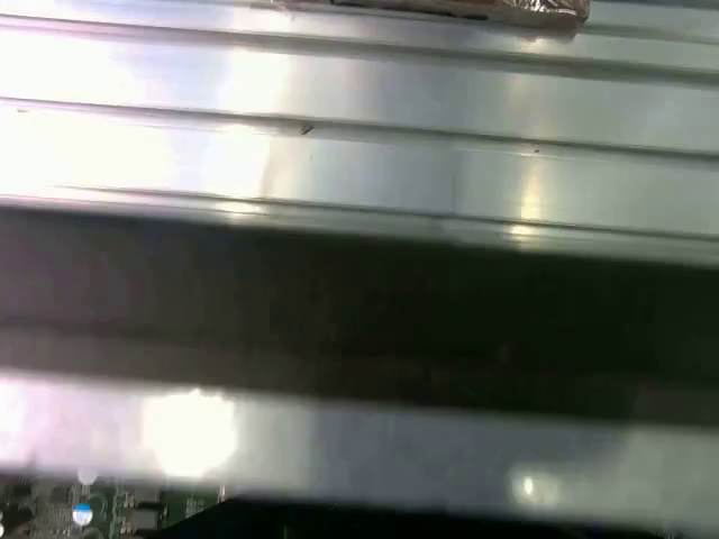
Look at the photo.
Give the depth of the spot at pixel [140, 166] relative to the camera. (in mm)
212 mm
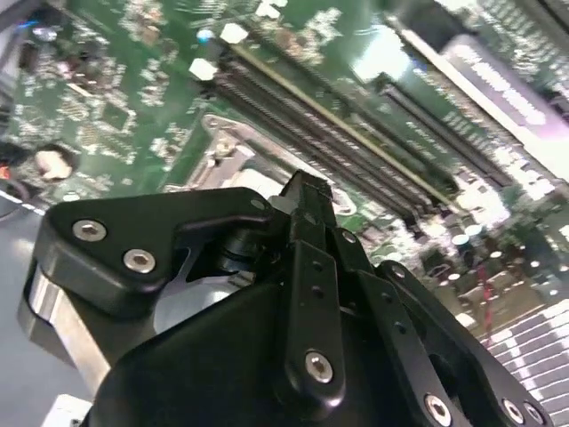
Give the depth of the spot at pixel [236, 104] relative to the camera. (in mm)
183 mm
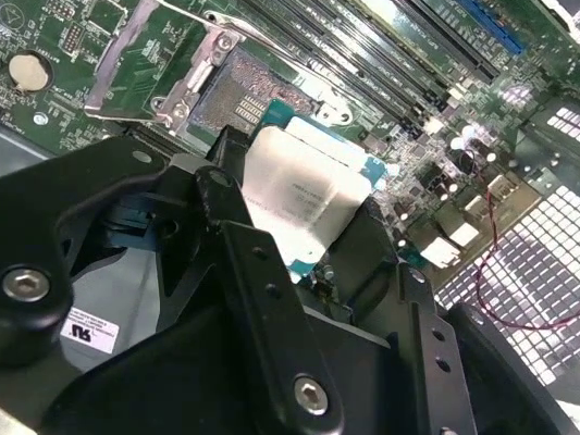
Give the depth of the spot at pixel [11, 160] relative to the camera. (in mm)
230 mm
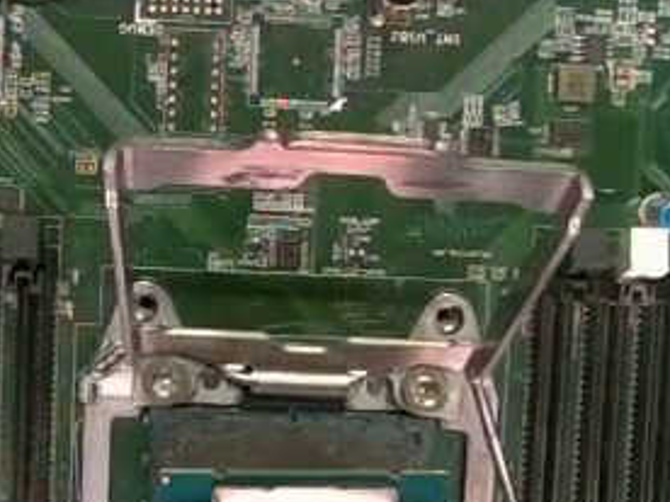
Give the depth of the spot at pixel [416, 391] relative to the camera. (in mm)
178 mm
